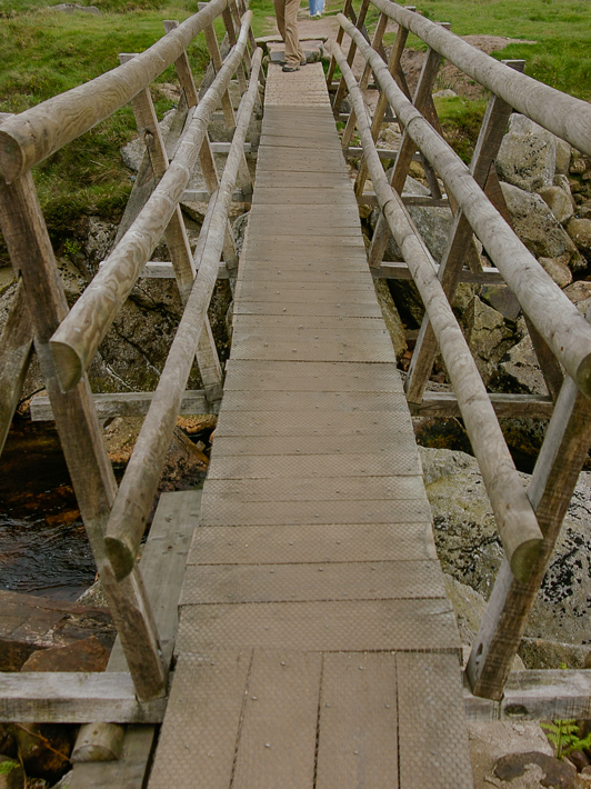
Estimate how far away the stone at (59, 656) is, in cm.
269.9
